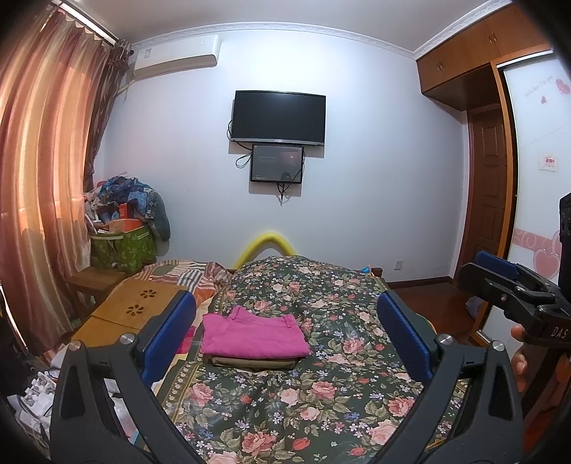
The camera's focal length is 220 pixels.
Say whether the spot at pixel (288, 345) sits closer to the lens than the TV at (278, 118) does.
Answer: Yes.
Estimate the depth separation of the folded olive garment at (253, 362) relative to the floral bedspread at (321, 393). Measure in cm. Round it. Spell it out.
Answer: Eleven centimetres.
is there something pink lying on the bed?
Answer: yes, a folded pink cloth
What's the depth to the spot at (132, 311) (cm)? Round it. Spell it out.
Answer: Sixty-five centimetres.
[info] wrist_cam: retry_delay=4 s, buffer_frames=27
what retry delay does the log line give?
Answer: 4 s
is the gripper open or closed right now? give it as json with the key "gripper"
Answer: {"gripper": "open"}
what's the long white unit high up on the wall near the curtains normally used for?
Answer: cooling or heating the room
Need the closer of the spot at pixel (276, 99) and the spot at pixel (200, 393) to the camera.
Answer: The spot at pixel (200, 393).
